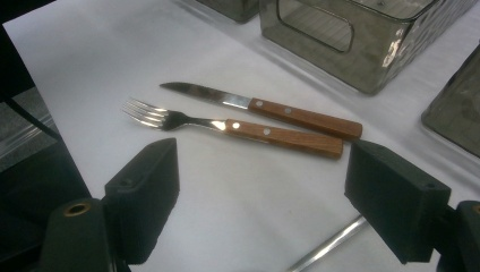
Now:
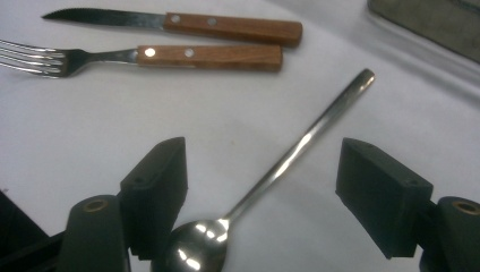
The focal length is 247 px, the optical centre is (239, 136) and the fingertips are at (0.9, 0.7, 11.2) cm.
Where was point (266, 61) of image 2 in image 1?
[329, 150]
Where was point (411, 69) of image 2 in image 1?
[463, 181]
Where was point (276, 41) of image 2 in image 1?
[339, 135]
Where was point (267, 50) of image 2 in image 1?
[331, 141]
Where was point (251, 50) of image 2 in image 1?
[317, 138]
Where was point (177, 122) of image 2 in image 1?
[245, 184]
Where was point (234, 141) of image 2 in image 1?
[292, 210]
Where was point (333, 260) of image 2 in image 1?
out of view
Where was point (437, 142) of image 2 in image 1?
out of view
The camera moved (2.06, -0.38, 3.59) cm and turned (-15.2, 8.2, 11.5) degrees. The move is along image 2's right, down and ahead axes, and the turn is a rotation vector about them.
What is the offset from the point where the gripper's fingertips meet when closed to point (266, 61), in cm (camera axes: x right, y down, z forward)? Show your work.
Same point in image 1: (329, 150)
Lens distortion: small
With the camera's turn undone = (329, 150) rotated by (15.2, -8.2, -11.5) degrees = (287, 70)
Disparity in x = 287 - 266 = 21 px
Pixels from centre = 287 - 239 = 48 px
Depth = (focal length · move right - pixels from centre · move ahead) / disparity = (247 · 2.06 - 48 · 3.59) / 21 = (508.82 - 172.32) / 21 = 336.5 / 21 = 16.0 cm
Right of the camera = (x - centre x) · depth / focal length = (266 - 239) · 16.0 / 247 = 1.7 cm
Down from the camera = (y - centre y) · depth / focal length = (61 - 136) · 16.0 / 247 = -4.9 cm
From the fingertips = (right, down, depth) - fingertips = (1.7, -4.9, 16.0) - (0.9, 0.7, 11.2) = (0.8, -5.6, 4.8) cm
Between the fingers? no
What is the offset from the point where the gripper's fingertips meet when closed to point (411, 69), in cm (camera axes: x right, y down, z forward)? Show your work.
Same point in image 1: (463, 181)
Lens distortion: small
With the camera's turn undone = (463, 181) rotated by (15.2, -8.2, -11.5) degrees = (405, 76)
Disparity in y = 76 - 69 = 7 px, too small to triangulate
Depth by eye ≈ 15.7 cm
Right of the camera = (x - centre x) · depth / focal length = (411 - 239) · 15.7 / 247 = 10.9 cm
Down from the camera = (y - centre y) · depth / focal length = (69 - 136) · 15.7 / 247 = -4.3 cm
From the fingertips = (right, down, depth) - fingertips = (10.9, -4.3, 15.7) - (0.9, 0.7, 11.2) = (10.0, -5.0, 4.5) cm
Between the fingers? no
